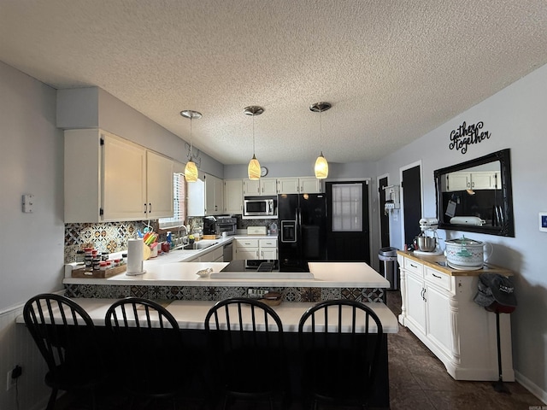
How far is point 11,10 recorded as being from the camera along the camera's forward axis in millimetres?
1284

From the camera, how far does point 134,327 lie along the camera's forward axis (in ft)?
5.31

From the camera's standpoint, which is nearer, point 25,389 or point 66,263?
point 25,389

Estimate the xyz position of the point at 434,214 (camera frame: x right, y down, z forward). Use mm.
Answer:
(1981, 121, 3180)

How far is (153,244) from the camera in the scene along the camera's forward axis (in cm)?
296

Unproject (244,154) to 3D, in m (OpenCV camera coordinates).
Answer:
(-0.51, -0.88, 4.45)

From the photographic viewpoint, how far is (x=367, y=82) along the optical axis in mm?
2051

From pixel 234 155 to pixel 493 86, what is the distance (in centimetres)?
350

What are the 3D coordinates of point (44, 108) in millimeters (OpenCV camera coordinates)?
(-1764, -746, 1987)

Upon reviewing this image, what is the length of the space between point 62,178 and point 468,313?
11.4 feet

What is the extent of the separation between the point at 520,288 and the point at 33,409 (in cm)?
372

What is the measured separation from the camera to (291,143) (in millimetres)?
3818

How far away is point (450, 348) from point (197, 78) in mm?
3010

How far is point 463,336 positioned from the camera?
210 centimetres

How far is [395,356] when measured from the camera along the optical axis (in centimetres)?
246

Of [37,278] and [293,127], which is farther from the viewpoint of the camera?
[293,127]

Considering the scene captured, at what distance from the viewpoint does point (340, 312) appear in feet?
4.31

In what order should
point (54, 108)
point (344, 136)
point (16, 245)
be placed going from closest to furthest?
1. point (16, 245)
2. point (54, 108)
3. point (344, 136)

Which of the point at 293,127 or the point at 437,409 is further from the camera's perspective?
the point at 293,127

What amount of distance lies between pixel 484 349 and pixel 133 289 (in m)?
2.87

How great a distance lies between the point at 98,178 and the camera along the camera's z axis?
6.95ft

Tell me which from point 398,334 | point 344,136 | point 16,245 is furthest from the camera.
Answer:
point 344,136

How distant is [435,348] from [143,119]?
11.9ft
